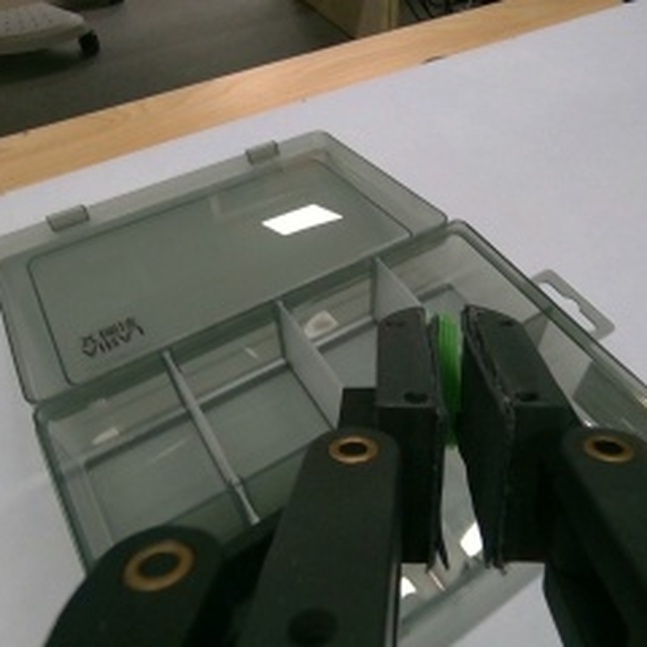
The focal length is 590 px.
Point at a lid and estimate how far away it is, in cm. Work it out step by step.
Pixel: (141, 265)
Endpoints: (7, 325), (373, 167)
Size in pixels = sqrt((373 - 7)**2 + (325 - 167)**2) = 399 px
Actual size ~ 20.4 cm
Distance from the camera = focal length * actual size / size in pixels = 590 * 20.4 / 399 = 30.2 cm
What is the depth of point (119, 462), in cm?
23.7
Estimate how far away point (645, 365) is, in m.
0.279
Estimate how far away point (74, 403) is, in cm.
21.8
